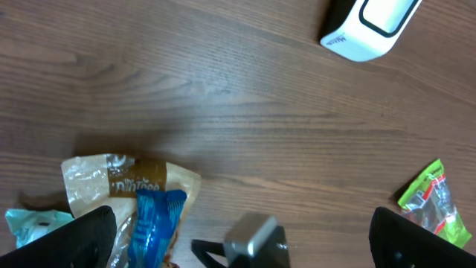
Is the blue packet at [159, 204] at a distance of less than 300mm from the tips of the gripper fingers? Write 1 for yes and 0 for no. 1
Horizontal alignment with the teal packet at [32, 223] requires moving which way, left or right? Left.
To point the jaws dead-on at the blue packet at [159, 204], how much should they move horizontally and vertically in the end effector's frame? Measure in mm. 90mm to the left and 118mm down.
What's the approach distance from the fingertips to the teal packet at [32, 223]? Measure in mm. 119mm.
